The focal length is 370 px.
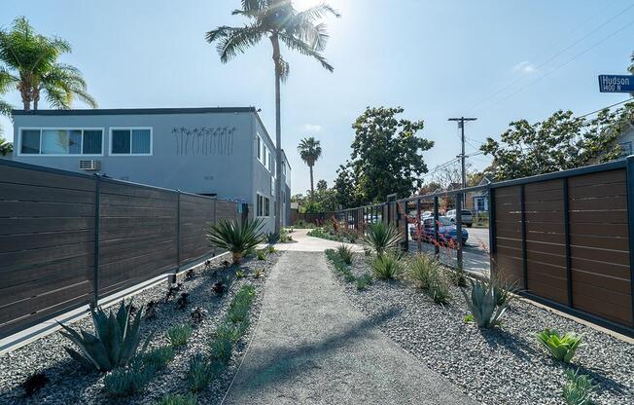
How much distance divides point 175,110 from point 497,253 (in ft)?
52.5

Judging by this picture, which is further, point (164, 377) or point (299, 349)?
point (299, 349)

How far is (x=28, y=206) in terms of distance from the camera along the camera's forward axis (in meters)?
3.79

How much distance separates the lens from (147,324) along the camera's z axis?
466 cm

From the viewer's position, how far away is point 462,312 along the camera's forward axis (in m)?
5.05

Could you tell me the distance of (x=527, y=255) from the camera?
5.74 m

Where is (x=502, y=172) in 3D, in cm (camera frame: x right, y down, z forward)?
(903, -145, 1781)

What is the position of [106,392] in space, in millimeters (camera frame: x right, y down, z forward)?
(-1636, 1477, 2840)

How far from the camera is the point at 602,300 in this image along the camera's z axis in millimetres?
4285

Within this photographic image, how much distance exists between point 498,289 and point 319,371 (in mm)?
2793

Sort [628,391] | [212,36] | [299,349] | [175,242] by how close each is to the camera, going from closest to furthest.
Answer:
1. [628,391]
2. [299,349]
3. [175,242]
4. [212,36]

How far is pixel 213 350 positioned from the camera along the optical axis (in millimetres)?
3639

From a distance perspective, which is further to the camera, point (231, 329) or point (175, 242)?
point (175, 242)

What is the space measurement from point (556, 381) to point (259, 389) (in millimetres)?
2522

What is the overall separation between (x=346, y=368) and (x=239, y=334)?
134cm

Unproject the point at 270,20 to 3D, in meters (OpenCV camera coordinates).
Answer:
(-2.08, -8.16, 16.44)

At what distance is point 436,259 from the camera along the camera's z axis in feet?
23.9

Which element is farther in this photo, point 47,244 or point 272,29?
point 272,29

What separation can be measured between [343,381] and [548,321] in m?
3.15

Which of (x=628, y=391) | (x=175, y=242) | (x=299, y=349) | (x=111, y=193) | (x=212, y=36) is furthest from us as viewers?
(x=212, y=36)

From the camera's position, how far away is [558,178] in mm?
5012

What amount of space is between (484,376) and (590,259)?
238 centimetres

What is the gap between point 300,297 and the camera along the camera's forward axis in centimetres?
625
